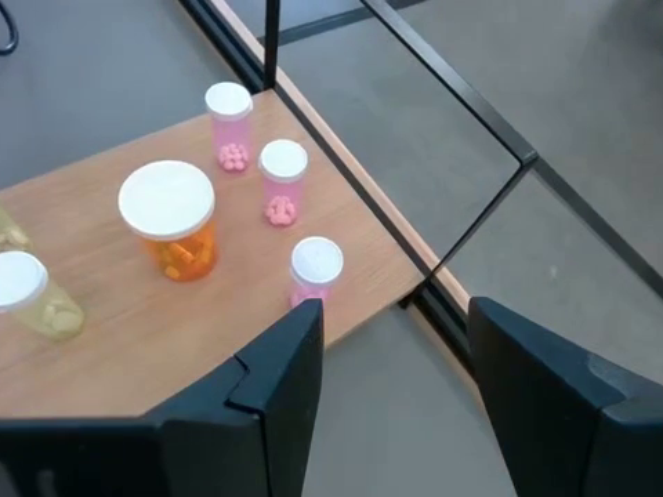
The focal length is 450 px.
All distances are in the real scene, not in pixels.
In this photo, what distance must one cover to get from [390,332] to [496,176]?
113.9 centimetres

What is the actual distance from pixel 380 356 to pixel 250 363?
25.5cm

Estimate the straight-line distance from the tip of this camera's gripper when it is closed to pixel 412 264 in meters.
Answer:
0.198

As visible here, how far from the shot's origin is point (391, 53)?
1498 mm

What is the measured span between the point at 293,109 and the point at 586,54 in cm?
215.0

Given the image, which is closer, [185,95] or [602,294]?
[185,95]

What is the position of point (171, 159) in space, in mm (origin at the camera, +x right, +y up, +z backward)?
(-110, 62, -319)

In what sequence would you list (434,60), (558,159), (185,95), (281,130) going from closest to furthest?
(434,60) < (281,130) < (185,95) < (558,159)

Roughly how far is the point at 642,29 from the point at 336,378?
269.3cm

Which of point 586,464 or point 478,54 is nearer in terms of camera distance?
point 586,464

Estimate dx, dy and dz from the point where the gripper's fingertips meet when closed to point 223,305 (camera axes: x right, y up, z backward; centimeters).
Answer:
(-8.2, -1.6, -16.6)

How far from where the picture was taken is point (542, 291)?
1.366 meters

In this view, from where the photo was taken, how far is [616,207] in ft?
5.121

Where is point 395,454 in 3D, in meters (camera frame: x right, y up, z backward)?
(0.042, -0.133, -0.288)

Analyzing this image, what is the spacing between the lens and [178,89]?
41.0 cm

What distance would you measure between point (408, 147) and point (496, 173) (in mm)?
287

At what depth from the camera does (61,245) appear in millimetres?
280

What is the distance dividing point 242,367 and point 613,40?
2.636 metres

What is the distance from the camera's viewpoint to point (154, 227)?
0.221 meters

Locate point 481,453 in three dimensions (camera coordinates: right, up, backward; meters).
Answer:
(0.100, -0.137, -0.294)

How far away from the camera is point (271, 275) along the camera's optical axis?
28.7 centimetres

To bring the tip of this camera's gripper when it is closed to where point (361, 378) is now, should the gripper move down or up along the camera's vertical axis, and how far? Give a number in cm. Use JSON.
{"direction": "down", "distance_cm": 7.1}

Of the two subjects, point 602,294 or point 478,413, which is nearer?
point 478,413

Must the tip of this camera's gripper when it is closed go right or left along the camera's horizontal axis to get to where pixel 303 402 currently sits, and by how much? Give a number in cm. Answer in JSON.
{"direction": "left", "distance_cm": 2.2}

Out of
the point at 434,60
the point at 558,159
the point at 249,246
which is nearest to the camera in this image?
the point at 434,60

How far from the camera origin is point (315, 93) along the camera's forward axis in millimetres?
1245

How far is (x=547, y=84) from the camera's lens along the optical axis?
1846 mm
